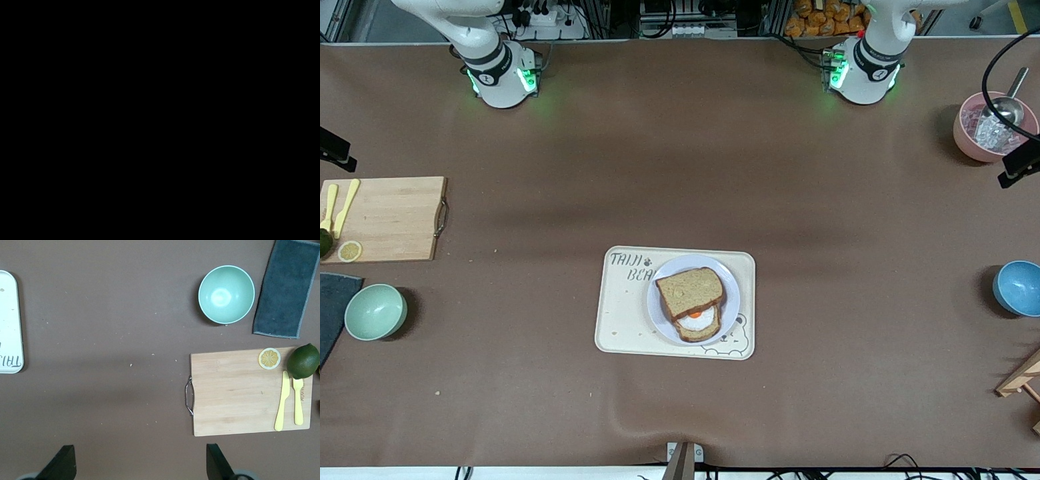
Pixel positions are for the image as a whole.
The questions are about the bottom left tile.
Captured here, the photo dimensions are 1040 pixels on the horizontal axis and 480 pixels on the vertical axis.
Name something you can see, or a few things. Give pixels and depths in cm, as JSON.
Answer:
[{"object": "cutting board", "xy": [247, 393], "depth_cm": 60.9}]

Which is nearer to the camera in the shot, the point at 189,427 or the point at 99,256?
the point at 99,256

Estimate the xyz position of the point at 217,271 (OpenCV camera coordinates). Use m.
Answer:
(0.136, -0.209, 0.535)

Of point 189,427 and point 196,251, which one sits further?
point 189,427

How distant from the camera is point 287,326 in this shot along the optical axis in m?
0.588

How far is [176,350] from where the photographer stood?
599mm

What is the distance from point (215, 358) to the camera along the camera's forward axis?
0.594m

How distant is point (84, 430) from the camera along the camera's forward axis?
0.630 m

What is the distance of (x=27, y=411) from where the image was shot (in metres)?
0.619

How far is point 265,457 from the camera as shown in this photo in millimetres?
647

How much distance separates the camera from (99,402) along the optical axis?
0.618m

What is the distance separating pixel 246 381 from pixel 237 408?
0.081 metres

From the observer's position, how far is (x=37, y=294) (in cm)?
57.1

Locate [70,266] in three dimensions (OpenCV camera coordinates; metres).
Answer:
(-0.226, -0.237, 0.562)

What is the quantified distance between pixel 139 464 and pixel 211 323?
45.7 centimetres

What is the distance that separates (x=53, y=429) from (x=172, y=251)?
58.5cm

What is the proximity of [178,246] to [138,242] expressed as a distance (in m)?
0.099

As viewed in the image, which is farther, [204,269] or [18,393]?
[18,393]
